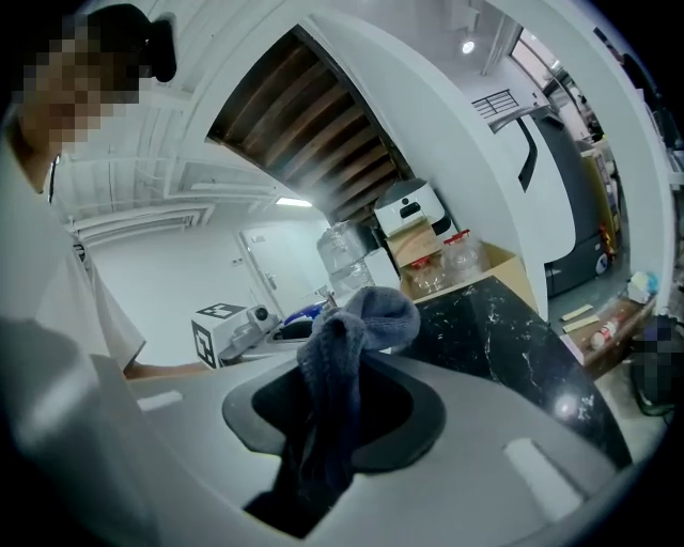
Operator: How far off is the spot at (432,175) from whoever took this picture?
Robot: Somewhere near 1.16 metres.
Operator: Camera distance of the spot at (237,270)?
Robot: Maybe 2.27 metres.
Operator: Quick one: depth of the spot at (267,250)?
Robot: 2.85 metres or so.
Operator: delta depth the spot at (232,270) vs the spot at (285,147)?
Robot: Just about 0.77 metres.
Operator: How much extra distance from the camera does the spot at (331,192) have compared with the spot at (469,355)?
Robot: By about 1.87 metres.
